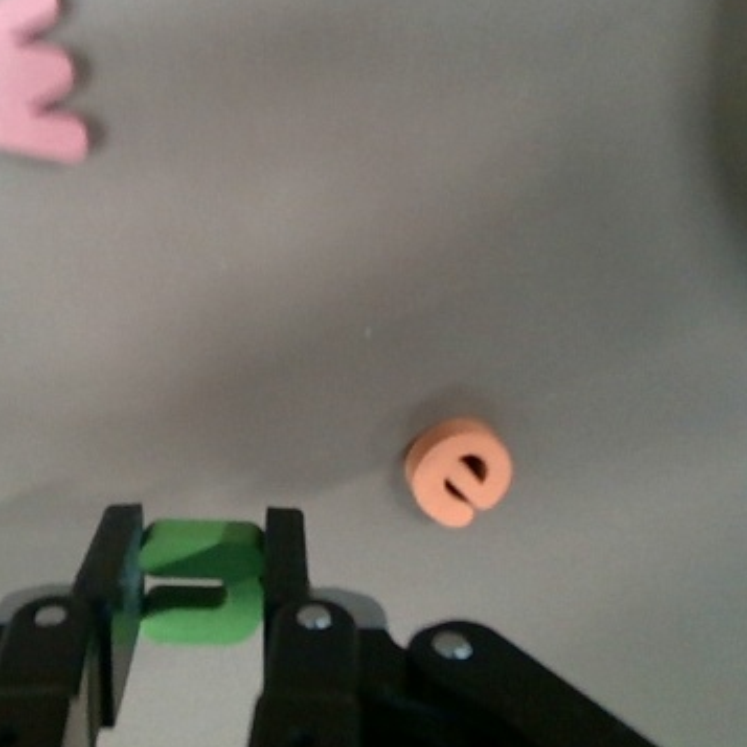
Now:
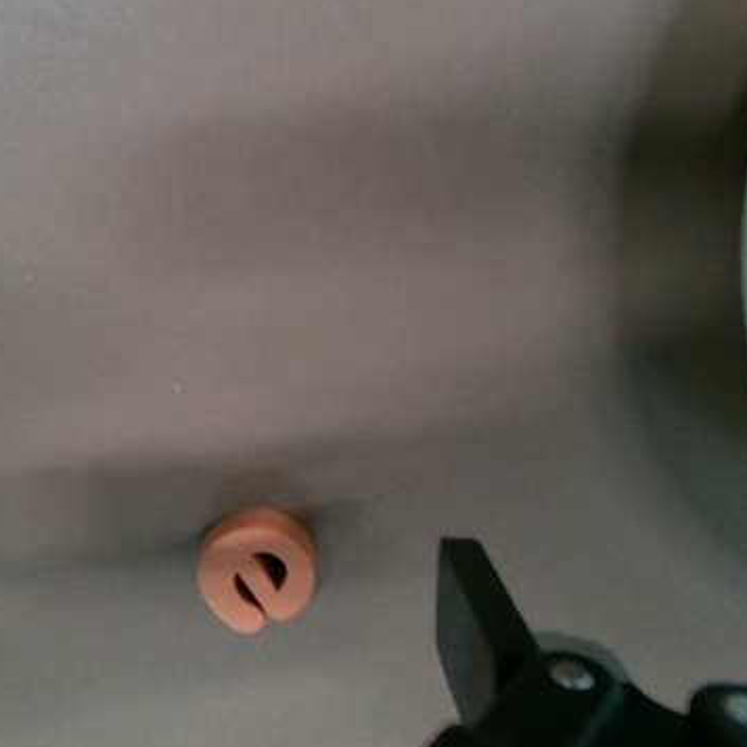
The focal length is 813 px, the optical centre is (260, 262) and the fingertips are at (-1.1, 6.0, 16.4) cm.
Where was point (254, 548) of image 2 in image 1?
[457, 454]
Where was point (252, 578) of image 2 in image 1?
[458, 479]
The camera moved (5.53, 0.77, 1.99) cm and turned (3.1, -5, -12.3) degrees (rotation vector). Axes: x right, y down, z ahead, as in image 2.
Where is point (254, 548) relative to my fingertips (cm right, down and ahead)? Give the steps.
Match in image 1: (457, 454)
Lens distortion: small
Without the rotation = (457, 454) rotated by (-3.1, 5, 12.3) degrees = (485, 553)
Parallax in x = 485 − 254 = 231 px
Pixels from centre = 485 − 260 = 225 px
Depth = (focal length × move right − pixels from centre × move ahead) ÷ parallax = (813 × 5.53 − 225 × 1.99) ÷ 231 = (4495.89 − 447.75) ÷ 231 = 4048.14 ÷ 231 = 17.5 cm
Right of the camera = (x − centre x) × depth ÷ focal length = (254 − 260) × 17.5 ÷ 813 = -0.1 cm
Down from the camera = (y − centre y) × depth ÷ focal length = (548 − 262) × 17.5 ÷ 813 = 6.2 cm
From the fingertips = (right, down, depth) − fingertips = (-0.1, 6.2, 17.5) − (-1.1, 6.0, 16.4) = (1.0, 0.2, 1.1) cm
Is that point where the fingertips would close? maybe
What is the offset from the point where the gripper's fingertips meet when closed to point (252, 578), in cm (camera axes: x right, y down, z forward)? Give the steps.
Match in image 1: (458, 479)
Lens distortion: small
Without the rotation = (458, 479) rotated by (-3.1, 5, 12.3) degrees = (480, 579)
Parallax in x = 480 − 252 = 228 px
Pixels from centre = 480 − 260 = 220 px
Depth = (focal length × move right − pixels from centre × move ahead) ÷ parallax = (813 × 5.53 − 220 × 1.99) ÷ 228 = (4495.89 − 437.8) ÷ 228 = 4058.09 ÷ 228 = 17.8 cm
Right of the camera = (x − centre x) × depth ÷ focal length = (252 − 260) × 17.8 ÷ 813 = -0.2 cm
Down from the camera = (y − centre y) × depth ÷ focal length = (578 − 262) × 17.8 ÷ 813 = 6.9 cm
From the fingertips = (right, down, depth) − fingertips = (-0.2, 6.9, 17.8) − (-1.1, 6.0, 16.4) = (0.9, 0.9, 1.4) cm
Is that point where the fingertips would close? maybe
